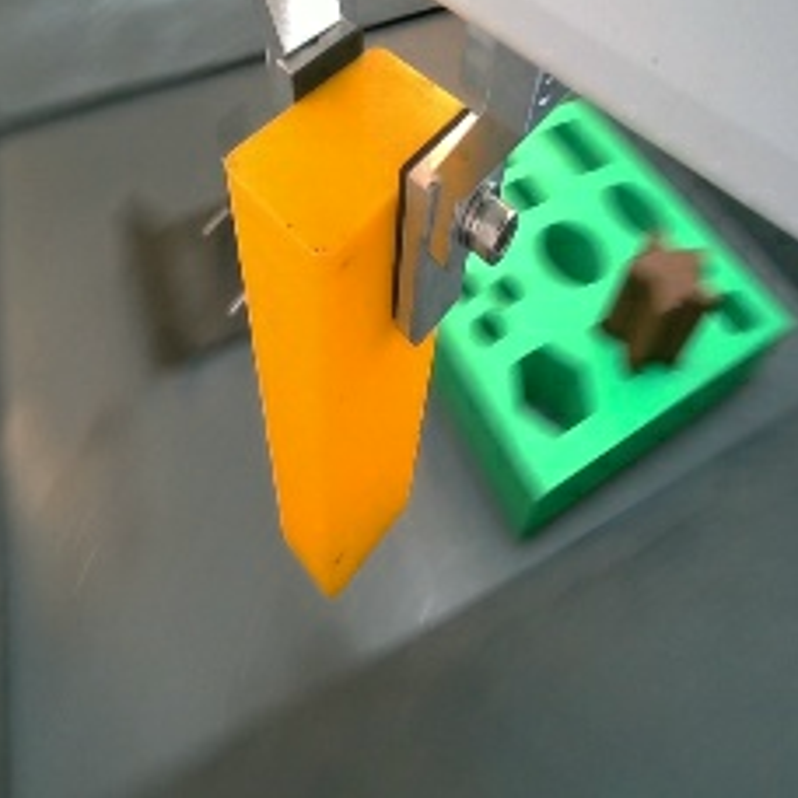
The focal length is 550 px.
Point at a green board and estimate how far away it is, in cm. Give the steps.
Location: (551, 404)
Opposite edges: (458, 425), (687, 208)
Span in the image = √((687 − 458)² + (425 − 208)²) = 315 px
True span ≈ 23.9 cm
Distance = focal length × true span ÷ span in the image = 550 × 23.9 ÷ 315 = 41.7 cm
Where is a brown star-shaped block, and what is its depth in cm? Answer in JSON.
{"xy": [663, 299], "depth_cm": 32.7}
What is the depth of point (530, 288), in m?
0.40
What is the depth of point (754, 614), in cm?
25.1
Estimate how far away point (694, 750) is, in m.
0.20
